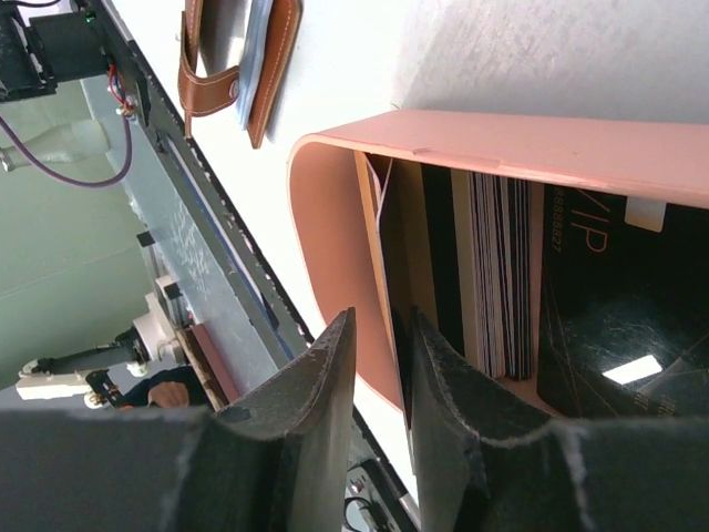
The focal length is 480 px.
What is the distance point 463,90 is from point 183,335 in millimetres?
735

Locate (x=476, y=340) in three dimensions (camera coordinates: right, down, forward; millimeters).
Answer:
(40, 24, 151)

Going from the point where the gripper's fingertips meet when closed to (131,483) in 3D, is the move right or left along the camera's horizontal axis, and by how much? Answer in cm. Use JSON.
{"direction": "left", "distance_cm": 2.3}

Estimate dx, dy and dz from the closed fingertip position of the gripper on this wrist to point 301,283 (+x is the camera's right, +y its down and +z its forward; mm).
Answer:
(-45, -5, 193)

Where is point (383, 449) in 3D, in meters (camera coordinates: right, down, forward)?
(0.021, 0.130, 0.338)

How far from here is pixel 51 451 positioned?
3.3 cm

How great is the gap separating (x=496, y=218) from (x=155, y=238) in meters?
0.858

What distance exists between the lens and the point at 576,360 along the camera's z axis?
0.132m

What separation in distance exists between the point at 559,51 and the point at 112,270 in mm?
1907

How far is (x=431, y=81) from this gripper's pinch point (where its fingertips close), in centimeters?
7.9

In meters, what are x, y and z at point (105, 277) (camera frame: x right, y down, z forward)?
(-0.899, 0.042, 1.788)

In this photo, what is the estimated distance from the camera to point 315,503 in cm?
6.3

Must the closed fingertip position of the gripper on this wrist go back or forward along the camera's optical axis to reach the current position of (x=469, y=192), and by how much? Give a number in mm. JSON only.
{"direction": "back", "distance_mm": 20}

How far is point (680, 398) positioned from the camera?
108 millimetres

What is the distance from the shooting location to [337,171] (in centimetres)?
17.6

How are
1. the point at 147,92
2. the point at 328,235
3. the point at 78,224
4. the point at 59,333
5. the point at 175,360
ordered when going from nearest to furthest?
1. the point at 328,235
2. the point at 147,92
3. the point at 175,360
4. the point at 78,224
5. the point at 59,333

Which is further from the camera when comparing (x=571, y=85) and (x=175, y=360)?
(x=175, y=360)

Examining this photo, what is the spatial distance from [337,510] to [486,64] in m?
0.119

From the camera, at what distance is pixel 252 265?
0.426m

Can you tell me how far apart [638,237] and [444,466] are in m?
0.073

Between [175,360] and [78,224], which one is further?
[78,224]

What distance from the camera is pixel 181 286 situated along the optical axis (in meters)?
0.862

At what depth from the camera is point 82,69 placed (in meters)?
0.519

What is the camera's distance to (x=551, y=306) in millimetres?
133

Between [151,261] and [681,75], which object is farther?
[151,261]

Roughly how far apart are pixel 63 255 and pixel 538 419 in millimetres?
1824

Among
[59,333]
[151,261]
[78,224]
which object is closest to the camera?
[151,261]
